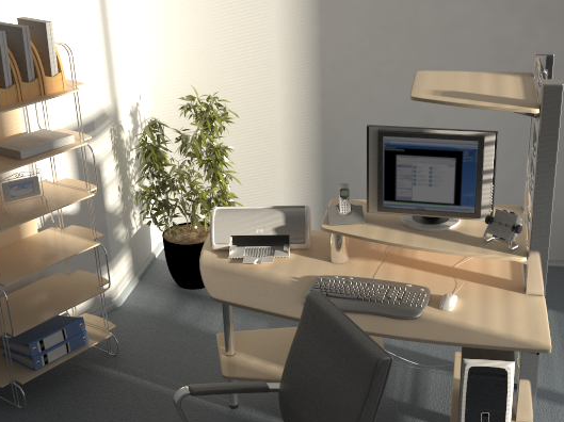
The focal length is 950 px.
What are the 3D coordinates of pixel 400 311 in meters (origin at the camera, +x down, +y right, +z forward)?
(0.38, 0.44, 3.52)

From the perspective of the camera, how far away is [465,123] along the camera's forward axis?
535 cm

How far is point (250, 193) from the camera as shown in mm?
5769

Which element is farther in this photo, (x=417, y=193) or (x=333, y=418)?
(x=417, y=193)

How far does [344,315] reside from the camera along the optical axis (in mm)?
2890

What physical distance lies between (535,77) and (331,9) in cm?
174

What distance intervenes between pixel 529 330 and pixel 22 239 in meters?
2.48

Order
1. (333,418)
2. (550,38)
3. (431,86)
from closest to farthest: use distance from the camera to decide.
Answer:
(333,418)
(431,86)
(550,38)

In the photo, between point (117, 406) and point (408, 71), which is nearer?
point (117, 406)

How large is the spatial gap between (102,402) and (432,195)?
181 cm

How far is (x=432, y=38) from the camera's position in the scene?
5215mm

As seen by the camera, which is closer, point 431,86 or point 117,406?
point 431,86

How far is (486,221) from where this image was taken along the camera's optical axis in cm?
371

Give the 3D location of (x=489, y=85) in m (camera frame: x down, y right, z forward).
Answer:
(-0.49, 0.81, 3.68)

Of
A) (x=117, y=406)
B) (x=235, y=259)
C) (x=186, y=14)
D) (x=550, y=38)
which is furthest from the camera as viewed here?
(x=186, y=14)

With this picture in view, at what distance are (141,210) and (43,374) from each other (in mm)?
1342

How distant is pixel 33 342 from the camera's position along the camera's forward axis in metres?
4.38

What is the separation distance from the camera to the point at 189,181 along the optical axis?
520 cm

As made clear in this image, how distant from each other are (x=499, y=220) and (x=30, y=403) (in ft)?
7.58

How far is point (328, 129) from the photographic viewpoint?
552 centimetres

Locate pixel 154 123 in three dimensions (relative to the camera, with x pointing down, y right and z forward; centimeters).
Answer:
(-46, -67, 501)

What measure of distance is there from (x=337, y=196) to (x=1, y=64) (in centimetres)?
231

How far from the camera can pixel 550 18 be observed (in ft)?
16.6
